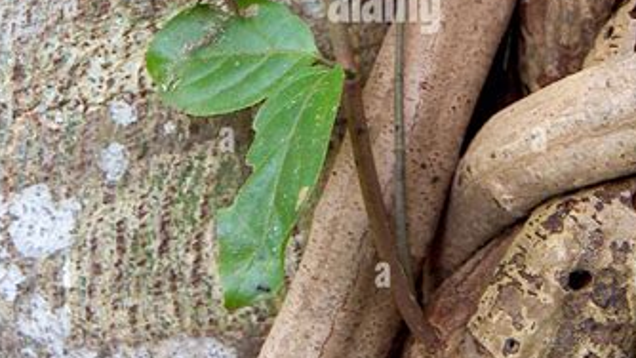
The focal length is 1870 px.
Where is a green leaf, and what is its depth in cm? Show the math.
Pixel: (277, 181)
Opposite edges: (233, 305), (318, 65)
Size in pixels = √((318 − 233)² + (305 − 65)²) = 255 px
Physical size ≈ 9.0 cm
Depth = focal length × physical size ÷ size in pixels = 1870 × 9.0 ÷ 255 = 66.0 cm
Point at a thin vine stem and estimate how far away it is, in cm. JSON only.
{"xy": [402, 92], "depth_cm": 75.5}
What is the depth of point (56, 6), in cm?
74.7
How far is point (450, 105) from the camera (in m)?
0.761
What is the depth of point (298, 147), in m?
0.654
